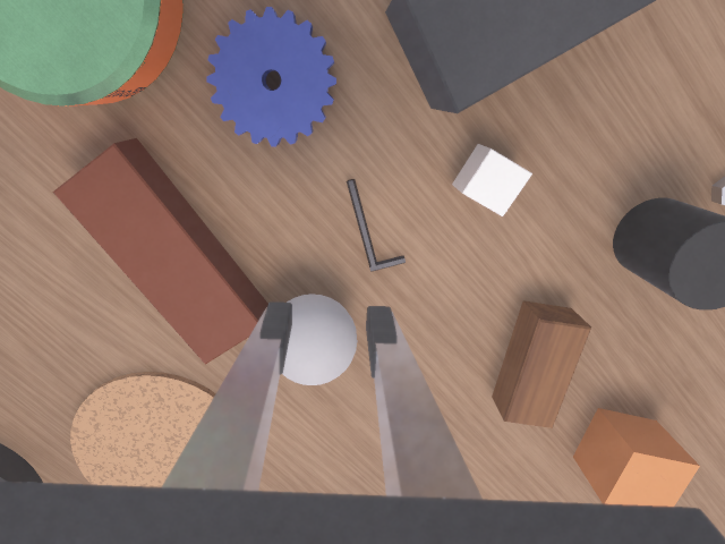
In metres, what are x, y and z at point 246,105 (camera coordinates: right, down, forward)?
(-0.049, -0.070, 0.198)

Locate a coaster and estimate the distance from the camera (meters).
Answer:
(136,427), 0.263 meters

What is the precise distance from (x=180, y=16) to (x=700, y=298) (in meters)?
0.240

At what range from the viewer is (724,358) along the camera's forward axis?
0.266 meters

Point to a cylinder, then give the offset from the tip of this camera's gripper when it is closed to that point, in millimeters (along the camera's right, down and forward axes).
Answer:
[691, 252], offset (140, -22, 38)

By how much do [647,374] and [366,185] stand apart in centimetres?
18.3

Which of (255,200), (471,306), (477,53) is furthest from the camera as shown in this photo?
(471,306)

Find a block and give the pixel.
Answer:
(491,179)

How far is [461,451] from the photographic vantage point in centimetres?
28.1

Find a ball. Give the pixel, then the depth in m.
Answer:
[318,340], 0.207 m

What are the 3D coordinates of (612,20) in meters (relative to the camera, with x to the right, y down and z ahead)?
(0.079, -0.079, 0.157)

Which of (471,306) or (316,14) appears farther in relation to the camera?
(471,306)

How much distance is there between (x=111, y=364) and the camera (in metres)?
0.252

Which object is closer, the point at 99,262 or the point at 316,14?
the point at 316,14

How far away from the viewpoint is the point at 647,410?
10.86 inches

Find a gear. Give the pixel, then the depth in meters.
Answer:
(253,67), 0.193 meters

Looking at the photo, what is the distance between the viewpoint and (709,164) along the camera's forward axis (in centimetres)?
22.9

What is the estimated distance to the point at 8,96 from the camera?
20.3cm

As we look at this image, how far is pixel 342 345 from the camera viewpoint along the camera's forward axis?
213mm

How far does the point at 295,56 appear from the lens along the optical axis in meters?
0.193

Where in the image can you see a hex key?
[366,235]

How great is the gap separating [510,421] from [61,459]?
0.839ft

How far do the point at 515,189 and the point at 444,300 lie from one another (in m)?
0.068
